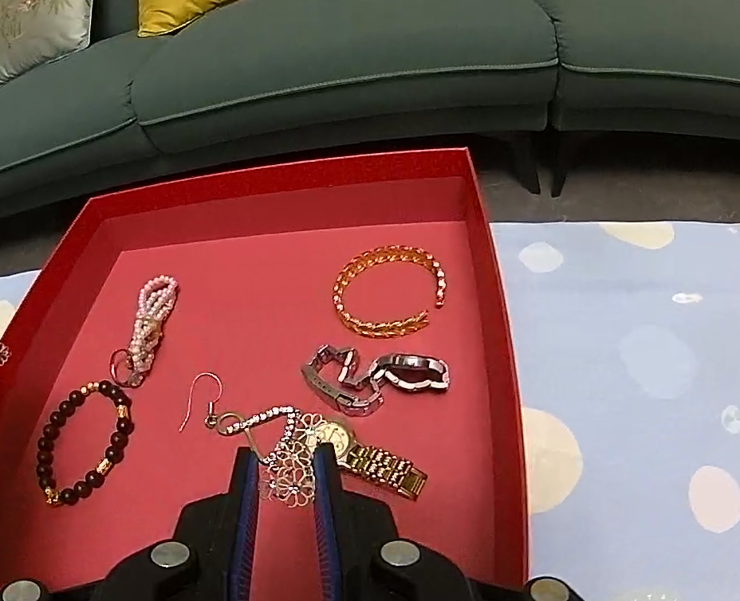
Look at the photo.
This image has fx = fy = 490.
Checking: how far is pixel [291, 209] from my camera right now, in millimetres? ~283 millimetres.
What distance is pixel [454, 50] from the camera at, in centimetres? ~66 centimetres.
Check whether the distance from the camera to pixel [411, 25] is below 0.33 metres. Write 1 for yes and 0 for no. 0
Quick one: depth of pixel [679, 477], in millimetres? ~165 millimetres.
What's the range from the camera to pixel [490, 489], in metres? ~0.17 metres.
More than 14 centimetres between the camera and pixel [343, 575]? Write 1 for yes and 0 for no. 0
